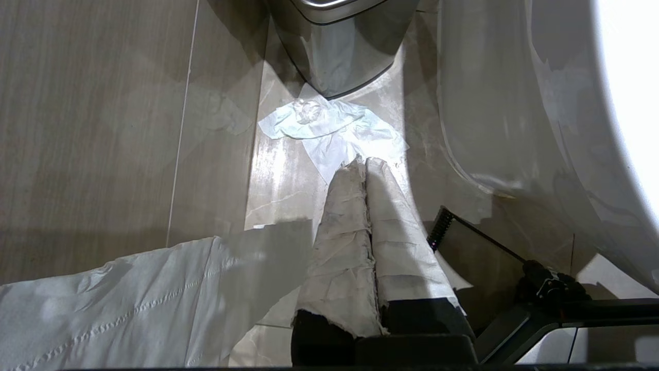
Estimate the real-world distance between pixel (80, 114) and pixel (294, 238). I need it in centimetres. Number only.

42.0

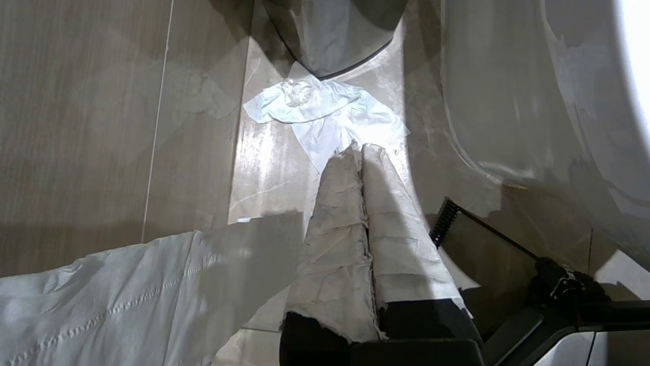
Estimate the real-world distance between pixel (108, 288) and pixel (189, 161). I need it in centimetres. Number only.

31.8

